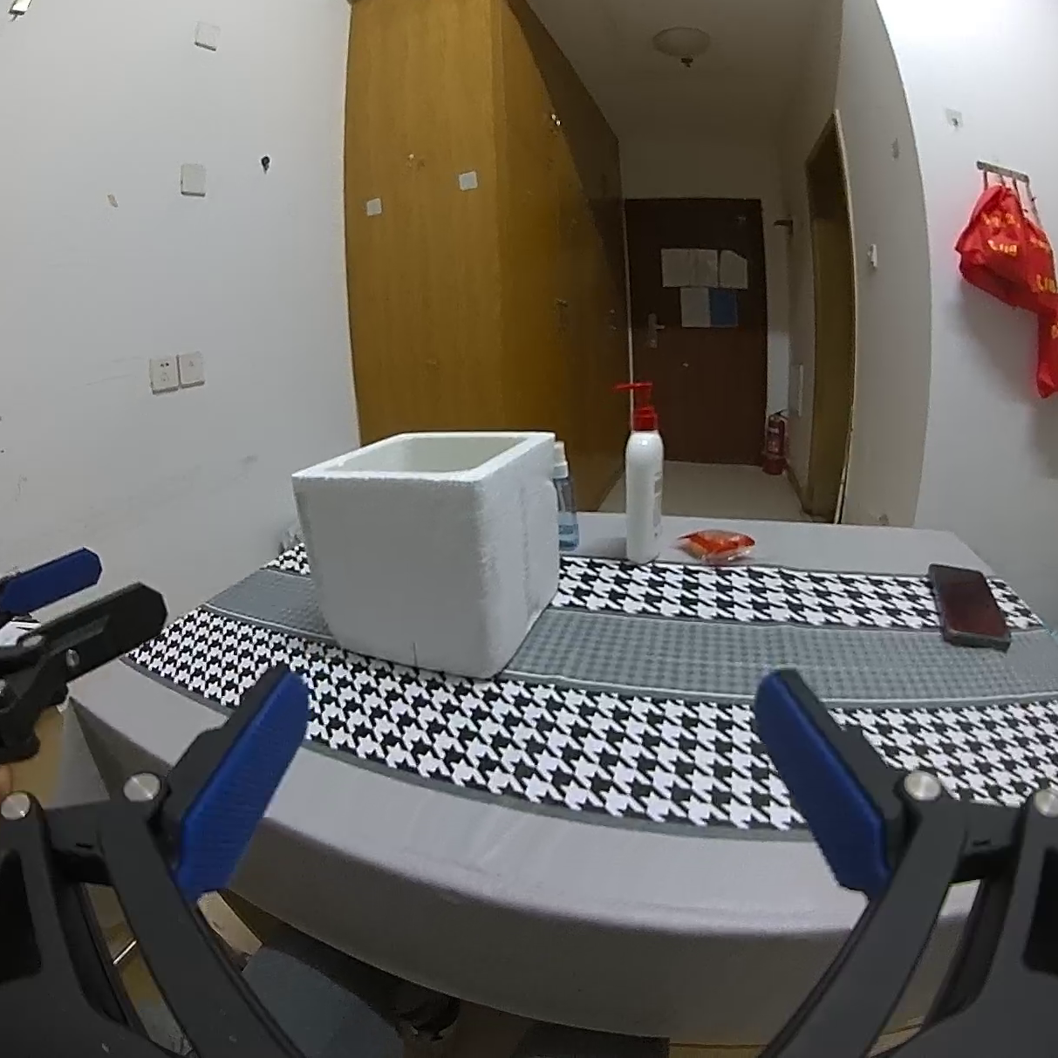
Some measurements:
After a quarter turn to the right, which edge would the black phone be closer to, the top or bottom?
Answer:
bottom
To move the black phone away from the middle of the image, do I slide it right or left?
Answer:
right
